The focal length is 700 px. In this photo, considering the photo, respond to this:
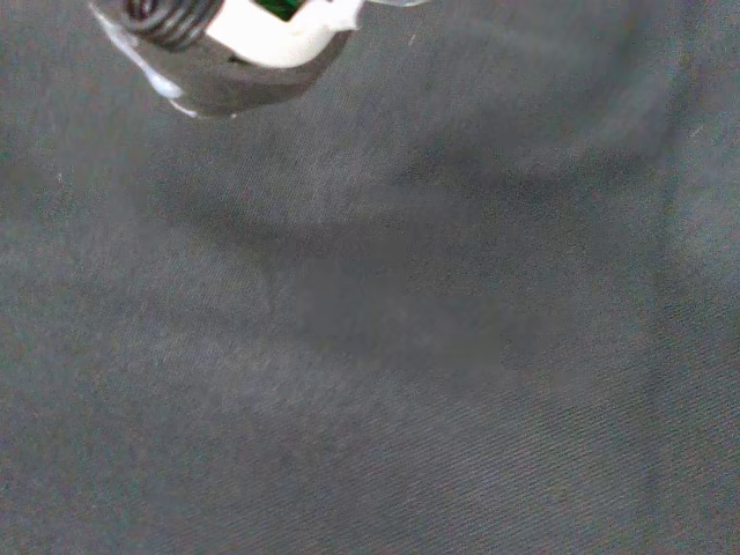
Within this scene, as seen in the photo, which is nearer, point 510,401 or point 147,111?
point 510,401

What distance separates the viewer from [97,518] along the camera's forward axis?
0.141m

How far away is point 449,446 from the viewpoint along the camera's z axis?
0.486ft

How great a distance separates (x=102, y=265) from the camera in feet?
0.543

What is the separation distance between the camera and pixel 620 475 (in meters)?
0.146

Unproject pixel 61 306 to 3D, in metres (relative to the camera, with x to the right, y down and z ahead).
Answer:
(-0.070, 0.006, 0.161)

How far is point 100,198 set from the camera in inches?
6.82

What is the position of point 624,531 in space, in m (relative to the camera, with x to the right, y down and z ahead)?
(0.050, 0.050, 0.141)

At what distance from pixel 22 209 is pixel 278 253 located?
6.3 cm

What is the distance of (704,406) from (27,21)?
199mm

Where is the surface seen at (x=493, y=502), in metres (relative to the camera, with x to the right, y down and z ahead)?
(0.024, 0.045, 0.143)

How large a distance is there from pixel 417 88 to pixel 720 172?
0.262ft

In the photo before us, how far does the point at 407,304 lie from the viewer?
0.162m

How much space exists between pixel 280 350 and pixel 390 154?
5.9 centimetres

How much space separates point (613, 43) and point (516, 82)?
0.103 ft

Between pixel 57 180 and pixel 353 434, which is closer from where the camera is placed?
pixel 353 434

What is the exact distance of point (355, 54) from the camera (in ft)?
0.637

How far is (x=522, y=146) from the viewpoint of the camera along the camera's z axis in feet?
0.596

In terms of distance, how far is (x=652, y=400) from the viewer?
153mm
